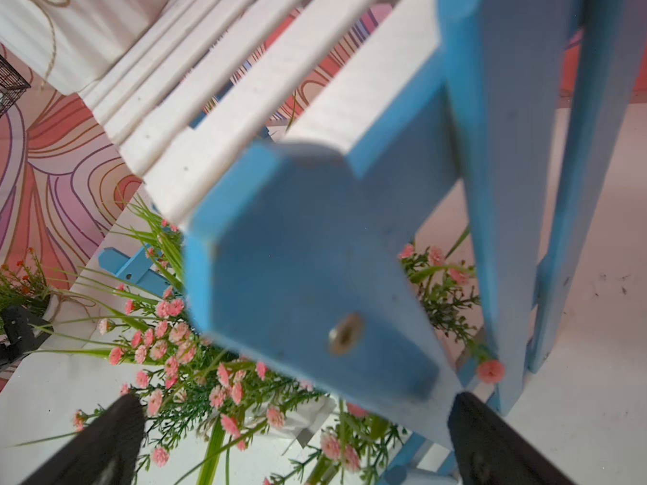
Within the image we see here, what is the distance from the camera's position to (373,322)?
50 mm

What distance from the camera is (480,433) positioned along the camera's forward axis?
0.085m

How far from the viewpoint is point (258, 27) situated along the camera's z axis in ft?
0.347

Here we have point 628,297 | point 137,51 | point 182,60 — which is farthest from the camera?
point 628,297

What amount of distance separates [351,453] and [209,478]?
0.355 ft

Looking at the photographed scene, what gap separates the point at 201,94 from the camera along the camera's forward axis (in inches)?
4.00

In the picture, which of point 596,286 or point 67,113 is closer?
point 596,286

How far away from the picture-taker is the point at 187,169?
0.082 meters

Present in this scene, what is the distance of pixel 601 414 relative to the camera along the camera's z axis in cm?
23.9

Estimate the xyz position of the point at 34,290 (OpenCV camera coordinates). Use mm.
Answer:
(-451, 70, 474)

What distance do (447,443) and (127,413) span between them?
11.6 cm

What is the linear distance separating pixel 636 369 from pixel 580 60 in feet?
0.862

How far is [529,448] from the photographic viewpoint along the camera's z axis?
76 mm

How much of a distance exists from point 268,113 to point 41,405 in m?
0.663

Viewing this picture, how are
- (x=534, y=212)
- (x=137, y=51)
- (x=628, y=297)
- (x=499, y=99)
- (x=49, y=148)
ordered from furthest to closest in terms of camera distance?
1. (x=49, y=148)
2. (x=628, y=297)
3. (x=137, y=51)
4. (x=534, y=212)
5. (x=499, y=99)

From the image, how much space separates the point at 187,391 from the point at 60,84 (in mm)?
178

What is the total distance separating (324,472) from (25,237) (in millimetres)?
741

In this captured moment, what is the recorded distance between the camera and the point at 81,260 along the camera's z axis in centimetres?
68.0

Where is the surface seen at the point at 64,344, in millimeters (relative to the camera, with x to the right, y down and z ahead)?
(-423, 155, 502)

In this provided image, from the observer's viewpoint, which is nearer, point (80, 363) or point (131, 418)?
point (131, 418)

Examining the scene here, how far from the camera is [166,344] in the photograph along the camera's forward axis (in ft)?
0.620

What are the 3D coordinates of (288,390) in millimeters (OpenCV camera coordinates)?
(-19, 72, 171)

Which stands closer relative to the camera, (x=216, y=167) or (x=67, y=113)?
(x=216, y=167)
